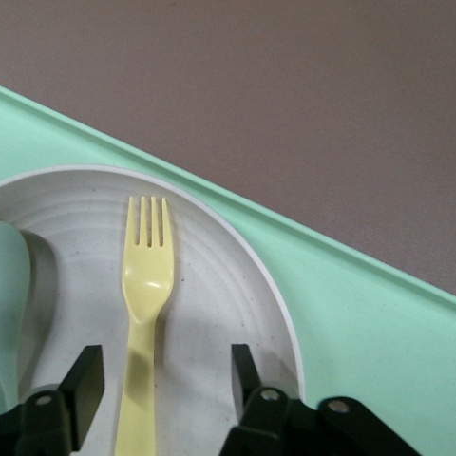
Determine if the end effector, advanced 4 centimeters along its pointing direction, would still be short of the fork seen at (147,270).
no
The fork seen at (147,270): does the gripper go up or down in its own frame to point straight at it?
up
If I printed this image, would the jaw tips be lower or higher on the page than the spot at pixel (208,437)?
higher
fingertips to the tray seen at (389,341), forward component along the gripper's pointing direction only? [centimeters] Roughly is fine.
~1 centimeter
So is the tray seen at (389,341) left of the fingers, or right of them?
right
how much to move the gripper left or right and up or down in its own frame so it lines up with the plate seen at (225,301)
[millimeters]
28 millimeters right, 23 millimeters up
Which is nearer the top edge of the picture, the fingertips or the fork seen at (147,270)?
the fork seen at (147,270)
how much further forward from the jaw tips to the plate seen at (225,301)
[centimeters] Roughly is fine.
~2 centimeters
